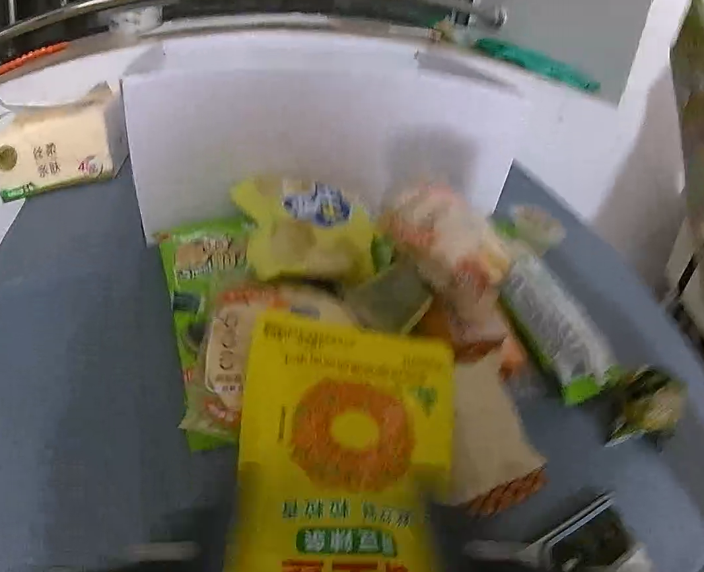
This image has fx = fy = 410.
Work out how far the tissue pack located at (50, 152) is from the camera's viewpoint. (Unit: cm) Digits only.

28.5

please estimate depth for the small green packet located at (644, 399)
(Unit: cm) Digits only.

17.9

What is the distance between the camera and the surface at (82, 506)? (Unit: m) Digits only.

0.123

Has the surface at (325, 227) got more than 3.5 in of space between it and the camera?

Yes.

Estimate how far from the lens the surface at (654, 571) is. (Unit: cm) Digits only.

12.5

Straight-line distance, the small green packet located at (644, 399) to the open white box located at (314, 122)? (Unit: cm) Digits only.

25.3

